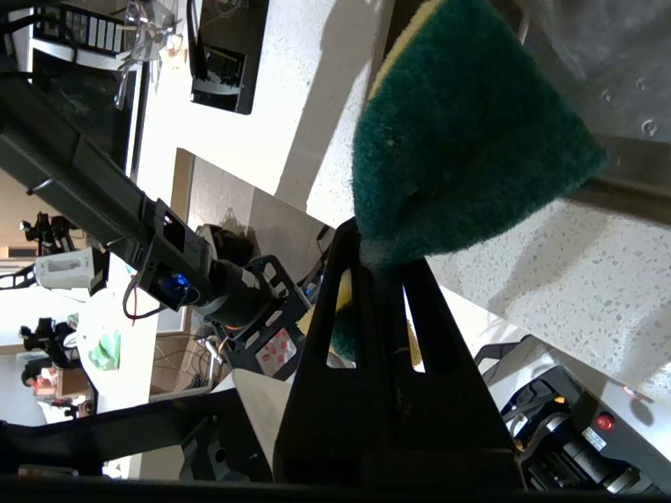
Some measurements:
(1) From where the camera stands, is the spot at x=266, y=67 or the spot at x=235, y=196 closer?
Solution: the spot at x=266, y=67
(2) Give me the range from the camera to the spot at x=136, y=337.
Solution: 1.404 meters
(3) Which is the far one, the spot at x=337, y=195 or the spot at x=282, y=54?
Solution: the spot at x=282, y=54
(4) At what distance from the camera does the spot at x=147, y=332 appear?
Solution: 1.346 meters
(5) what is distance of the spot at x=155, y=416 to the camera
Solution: 0.286 meters
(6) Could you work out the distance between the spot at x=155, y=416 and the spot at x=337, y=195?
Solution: 0.327 meters
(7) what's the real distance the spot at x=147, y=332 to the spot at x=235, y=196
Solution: 1.594 meters
